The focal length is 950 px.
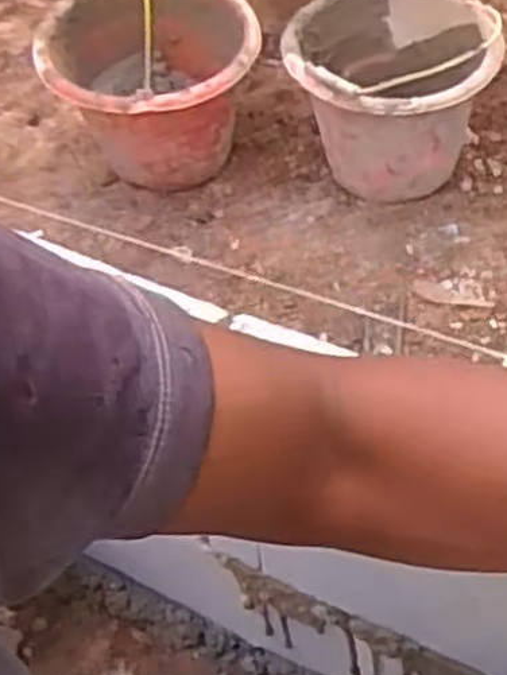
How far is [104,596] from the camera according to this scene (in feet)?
3.427

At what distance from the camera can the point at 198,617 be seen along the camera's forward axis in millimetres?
988

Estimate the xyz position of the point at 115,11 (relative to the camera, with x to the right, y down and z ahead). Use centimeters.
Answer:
(-21.0, -49.6, 158.2)

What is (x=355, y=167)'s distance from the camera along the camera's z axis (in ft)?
4.730

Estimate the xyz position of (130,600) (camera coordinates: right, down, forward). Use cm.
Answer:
(-13.5, 28.6, 102.2)

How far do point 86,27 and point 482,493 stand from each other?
1402 mm

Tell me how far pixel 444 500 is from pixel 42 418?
6.02 inches

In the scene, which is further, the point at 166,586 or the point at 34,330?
the point at 166,586

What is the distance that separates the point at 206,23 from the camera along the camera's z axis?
1529 millimetres

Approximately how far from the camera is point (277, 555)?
0.794 metres

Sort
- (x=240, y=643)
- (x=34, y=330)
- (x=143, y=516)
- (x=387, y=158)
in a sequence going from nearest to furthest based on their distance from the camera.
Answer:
(x=34, y=330) < (x=143, y=516) < (x=240, y=643) < (x=387, y=158)

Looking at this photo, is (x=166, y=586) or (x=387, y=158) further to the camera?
(x=387, y=158)

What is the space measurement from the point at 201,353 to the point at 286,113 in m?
1.371

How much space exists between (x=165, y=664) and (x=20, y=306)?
32.02 inches

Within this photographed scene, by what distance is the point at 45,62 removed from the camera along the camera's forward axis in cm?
144.6

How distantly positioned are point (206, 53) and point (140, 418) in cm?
136.2

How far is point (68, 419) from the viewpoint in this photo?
272mm

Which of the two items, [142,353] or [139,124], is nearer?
[142,353]

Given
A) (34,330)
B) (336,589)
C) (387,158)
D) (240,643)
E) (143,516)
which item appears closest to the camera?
(34,330)

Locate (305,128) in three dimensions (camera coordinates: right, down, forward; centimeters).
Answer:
(8.8, -33.7, 162.7)

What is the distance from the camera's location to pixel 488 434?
33.4 centimetres

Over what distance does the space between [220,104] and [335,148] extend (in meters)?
0.174

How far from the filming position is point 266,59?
180.4cm
